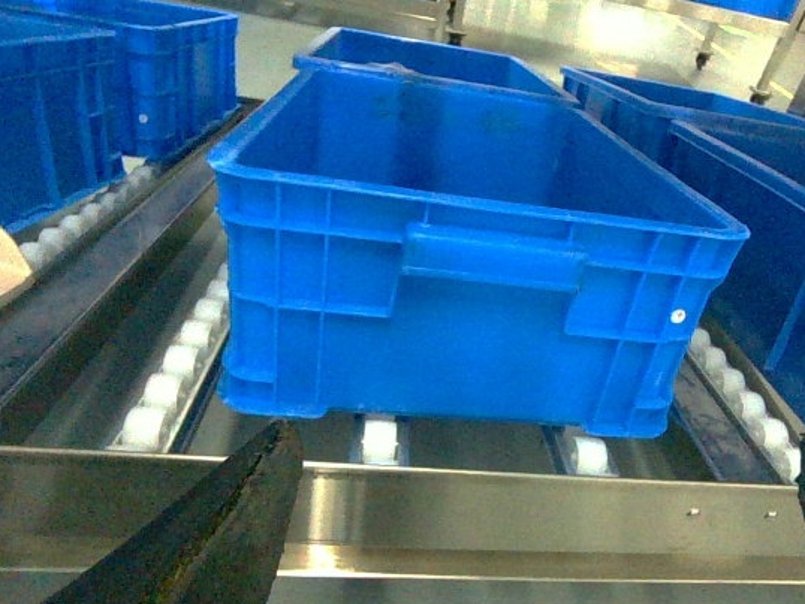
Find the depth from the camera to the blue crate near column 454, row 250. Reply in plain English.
Roughly 0.329 m.
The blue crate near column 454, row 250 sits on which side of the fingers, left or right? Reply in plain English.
Left for the blue crate near column 454, row 250.
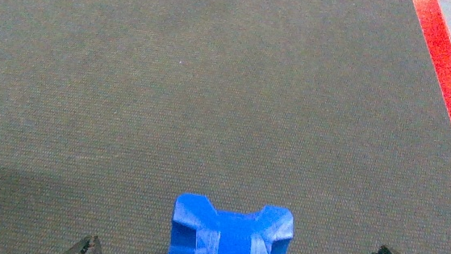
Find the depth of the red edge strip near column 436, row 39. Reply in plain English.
Roughly 0.278 m.
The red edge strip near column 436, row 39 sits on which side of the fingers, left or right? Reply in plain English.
Right for the red edge strip near column 436, row 39.
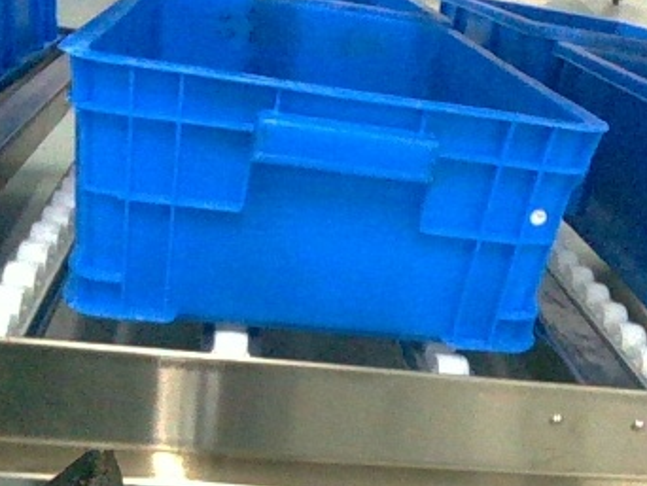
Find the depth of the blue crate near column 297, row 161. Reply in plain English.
Roughly 0.424 m.
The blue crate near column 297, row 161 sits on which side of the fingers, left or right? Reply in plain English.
Left for the blue crate near column 297, row 161.
